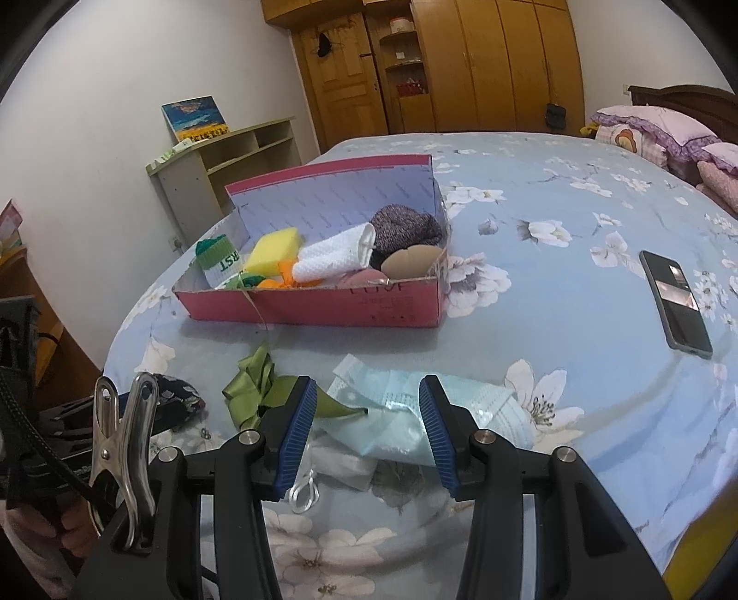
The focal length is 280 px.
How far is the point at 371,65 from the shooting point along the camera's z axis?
7.523ft

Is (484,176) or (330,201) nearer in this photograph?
(330,201)

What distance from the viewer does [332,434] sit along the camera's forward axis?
0.501ft

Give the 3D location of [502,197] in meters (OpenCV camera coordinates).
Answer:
(0.193, -0.165, 0.359)

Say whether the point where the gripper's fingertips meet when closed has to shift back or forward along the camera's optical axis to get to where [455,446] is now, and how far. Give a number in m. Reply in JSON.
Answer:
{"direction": "back", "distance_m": 0.058}

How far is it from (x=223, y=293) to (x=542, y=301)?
281 mm

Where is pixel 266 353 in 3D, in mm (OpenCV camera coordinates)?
(-82, 34, 214)

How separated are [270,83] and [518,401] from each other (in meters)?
3.120

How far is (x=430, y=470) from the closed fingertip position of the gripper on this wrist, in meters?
0.066

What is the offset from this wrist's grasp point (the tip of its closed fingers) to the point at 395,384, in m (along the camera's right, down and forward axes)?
(0.014, 0.006, 0.032)

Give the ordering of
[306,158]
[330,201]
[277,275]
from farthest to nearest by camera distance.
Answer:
[306,158] > [330,201] > [277,275]

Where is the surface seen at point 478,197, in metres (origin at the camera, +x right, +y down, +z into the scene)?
(0.155, -0.161, 0.362)

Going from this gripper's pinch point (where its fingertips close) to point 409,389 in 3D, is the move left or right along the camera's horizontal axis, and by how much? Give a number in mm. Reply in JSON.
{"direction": "right", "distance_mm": 22}

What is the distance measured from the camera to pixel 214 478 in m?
0.061

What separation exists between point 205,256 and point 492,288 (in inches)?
11.79

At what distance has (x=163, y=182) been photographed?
3.747 feet

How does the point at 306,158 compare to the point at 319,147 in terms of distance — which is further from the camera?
the point at 319,147

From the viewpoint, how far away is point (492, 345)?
0.195 metres

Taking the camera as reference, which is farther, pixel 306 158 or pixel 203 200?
pixel 306 158

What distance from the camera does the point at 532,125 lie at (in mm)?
1994

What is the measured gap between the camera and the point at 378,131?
2847 mm

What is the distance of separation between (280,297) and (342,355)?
6.9 cm

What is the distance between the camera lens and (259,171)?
198.7 cm

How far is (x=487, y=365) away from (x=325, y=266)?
0.154 metres

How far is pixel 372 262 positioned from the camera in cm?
26.1

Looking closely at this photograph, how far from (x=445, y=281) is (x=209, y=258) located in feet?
0.828

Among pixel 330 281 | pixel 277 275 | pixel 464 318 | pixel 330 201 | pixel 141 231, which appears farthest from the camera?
pixel 141 231
